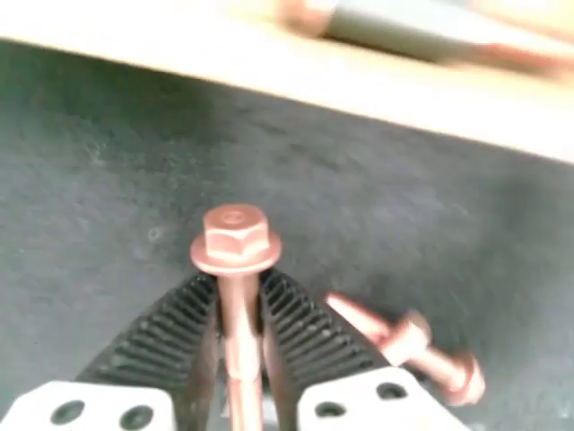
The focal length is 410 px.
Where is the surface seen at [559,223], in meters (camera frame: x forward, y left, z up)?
(0.120, -0.083, -0.004)

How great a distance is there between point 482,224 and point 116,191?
0.377 feet

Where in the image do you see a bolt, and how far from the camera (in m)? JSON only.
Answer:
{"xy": [233, 244], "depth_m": 0.100}

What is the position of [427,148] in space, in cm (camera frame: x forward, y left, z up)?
(11.2, -4.1, 1.6)

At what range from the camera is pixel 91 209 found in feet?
0.46

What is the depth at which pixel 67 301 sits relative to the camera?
0.566 feet

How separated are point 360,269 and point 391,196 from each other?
0.109 feet

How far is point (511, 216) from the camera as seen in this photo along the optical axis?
0.395ft

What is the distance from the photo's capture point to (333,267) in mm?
144

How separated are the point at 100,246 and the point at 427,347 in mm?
127

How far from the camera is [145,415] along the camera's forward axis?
0.231ft

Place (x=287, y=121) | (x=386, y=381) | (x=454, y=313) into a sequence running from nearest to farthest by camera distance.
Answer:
(x=386, y=381)
(x=287, y=121)
(x=454, y=313)

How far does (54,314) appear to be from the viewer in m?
0.18

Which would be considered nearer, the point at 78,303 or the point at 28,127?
the point at 28,127

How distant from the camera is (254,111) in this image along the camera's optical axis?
11.0cm

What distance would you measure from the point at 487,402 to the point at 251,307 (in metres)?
0.14

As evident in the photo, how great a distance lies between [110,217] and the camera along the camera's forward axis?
0.460 ft
